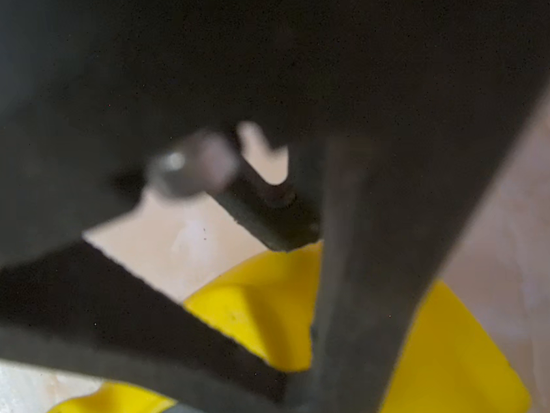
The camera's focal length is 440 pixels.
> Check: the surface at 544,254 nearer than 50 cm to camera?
Yep.
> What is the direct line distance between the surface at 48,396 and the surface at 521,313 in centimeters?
20.3 cm.
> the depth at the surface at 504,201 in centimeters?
21.2 cm.
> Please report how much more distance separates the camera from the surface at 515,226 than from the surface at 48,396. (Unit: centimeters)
3.9 cm.
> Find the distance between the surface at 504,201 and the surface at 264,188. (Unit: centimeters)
14.5 cm.
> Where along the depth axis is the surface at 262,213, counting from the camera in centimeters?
10.9 cm.
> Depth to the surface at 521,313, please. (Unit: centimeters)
20.3 cm.
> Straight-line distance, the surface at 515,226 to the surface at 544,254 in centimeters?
1.6 cm.
